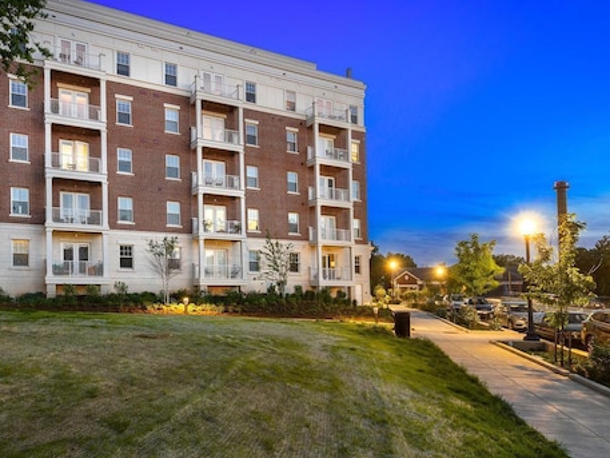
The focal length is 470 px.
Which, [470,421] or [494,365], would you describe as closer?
[470,421]

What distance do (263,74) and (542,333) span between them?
25.7 metres

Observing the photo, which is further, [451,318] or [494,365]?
[451,318]

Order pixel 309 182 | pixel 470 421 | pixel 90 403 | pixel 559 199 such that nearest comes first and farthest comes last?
pixel 90 403 < pixel 470 421 < pixel 309 182 < pixel 559 199

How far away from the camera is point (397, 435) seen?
21.5 feet

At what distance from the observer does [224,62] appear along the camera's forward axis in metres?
34.4

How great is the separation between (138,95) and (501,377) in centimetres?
2729

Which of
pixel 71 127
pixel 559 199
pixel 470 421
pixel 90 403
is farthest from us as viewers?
pixel 559 199

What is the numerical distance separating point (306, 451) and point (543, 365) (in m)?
11.4

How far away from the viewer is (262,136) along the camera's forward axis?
35.8 m

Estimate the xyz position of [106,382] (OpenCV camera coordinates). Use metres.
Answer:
(-3.08, 2.37, 7.02)

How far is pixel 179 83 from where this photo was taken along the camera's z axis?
32.6 metres

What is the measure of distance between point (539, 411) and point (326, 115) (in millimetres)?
32478

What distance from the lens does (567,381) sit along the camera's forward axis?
12363 millimetres

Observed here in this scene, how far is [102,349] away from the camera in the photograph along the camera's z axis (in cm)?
942

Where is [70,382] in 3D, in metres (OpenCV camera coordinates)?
(-3.55, 2.32, 6.81)

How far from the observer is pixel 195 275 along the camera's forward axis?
102ft

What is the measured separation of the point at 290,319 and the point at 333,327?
411cm

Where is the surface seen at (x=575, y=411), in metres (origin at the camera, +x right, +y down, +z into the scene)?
(5.09, 3.47, 9.30)

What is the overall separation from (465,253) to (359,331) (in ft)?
77.8

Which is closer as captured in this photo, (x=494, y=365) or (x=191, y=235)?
(x=494, y=365)

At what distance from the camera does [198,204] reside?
105 feet

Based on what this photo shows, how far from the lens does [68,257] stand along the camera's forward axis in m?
27.5
